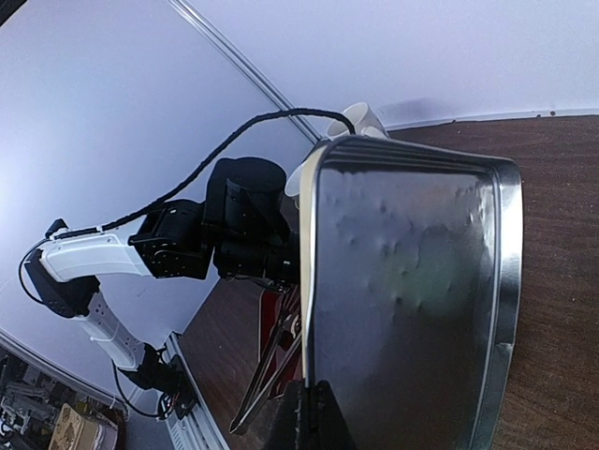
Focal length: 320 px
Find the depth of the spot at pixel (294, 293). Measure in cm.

That's 52.8 cm.

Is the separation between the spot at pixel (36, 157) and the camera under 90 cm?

yes

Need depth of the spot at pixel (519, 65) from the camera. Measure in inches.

Roughly 14.8 in.

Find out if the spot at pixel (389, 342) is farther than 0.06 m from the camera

yes

